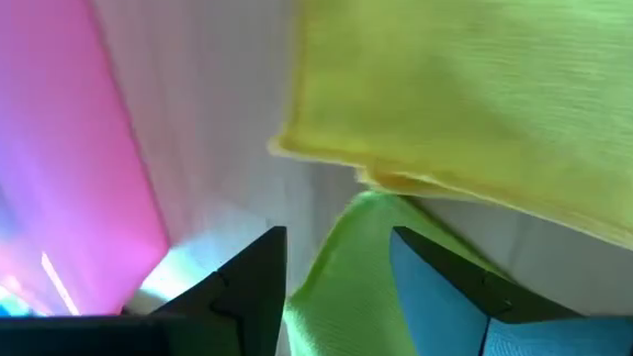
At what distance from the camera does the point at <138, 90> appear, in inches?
6.9 inches.
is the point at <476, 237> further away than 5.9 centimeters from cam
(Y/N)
Y.
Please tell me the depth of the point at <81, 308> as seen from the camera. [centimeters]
19.7 centimeters.
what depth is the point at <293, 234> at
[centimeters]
17.4 centimeters.
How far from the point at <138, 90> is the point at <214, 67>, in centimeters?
5.4 centimeters.
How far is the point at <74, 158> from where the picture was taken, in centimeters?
17.5 centimeters.
